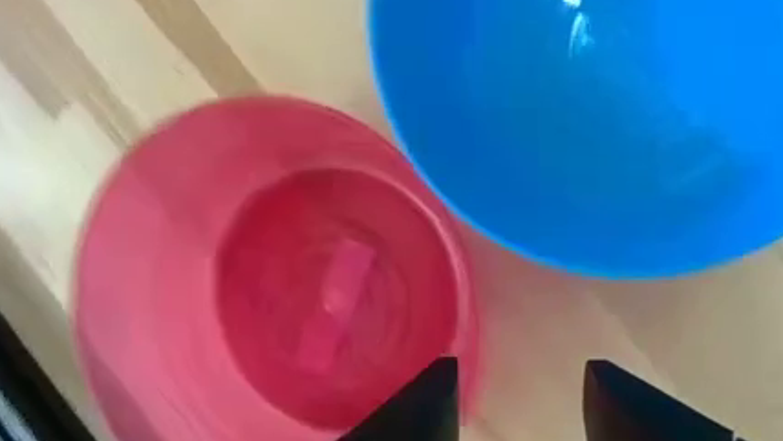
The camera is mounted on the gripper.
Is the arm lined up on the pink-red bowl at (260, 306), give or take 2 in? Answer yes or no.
no

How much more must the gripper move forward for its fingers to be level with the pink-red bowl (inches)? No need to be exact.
The pink-red bowl: 4 in.

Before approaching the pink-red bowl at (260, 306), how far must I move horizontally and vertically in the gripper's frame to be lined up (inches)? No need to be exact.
The gripper should go 4 in to the left and 1 in down.

